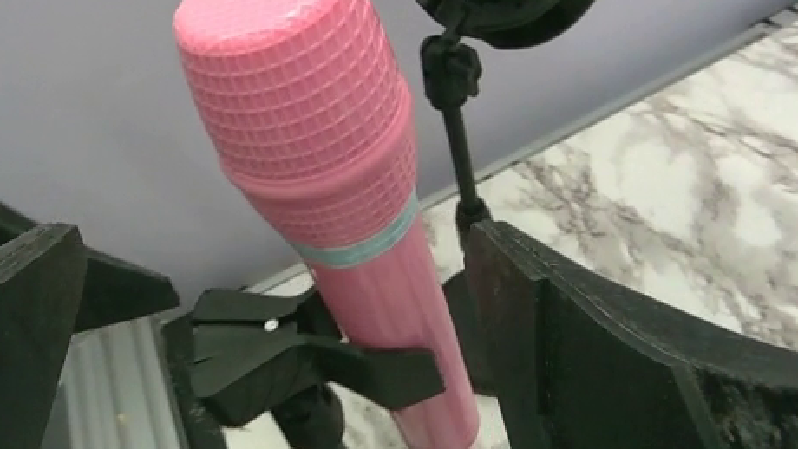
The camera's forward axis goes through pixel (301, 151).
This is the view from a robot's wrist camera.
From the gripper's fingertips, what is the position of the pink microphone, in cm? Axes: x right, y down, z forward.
(0.6, -3.0, -2.3)

